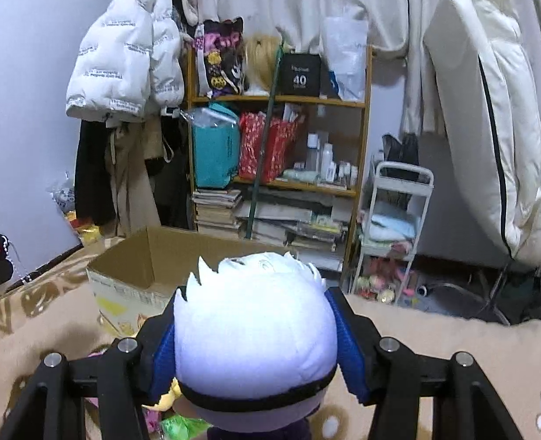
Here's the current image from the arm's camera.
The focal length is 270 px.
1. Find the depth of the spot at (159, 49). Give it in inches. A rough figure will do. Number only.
30
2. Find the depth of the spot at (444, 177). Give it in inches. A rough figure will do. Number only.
41
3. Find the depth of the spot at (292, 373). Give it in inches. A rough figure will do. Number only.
3
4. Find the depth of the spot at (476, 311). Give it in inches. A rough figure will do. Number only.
32
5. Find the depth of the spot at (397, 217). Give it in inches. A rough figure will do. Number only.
35
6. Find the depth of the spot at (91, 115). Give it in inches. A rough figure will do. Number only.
28
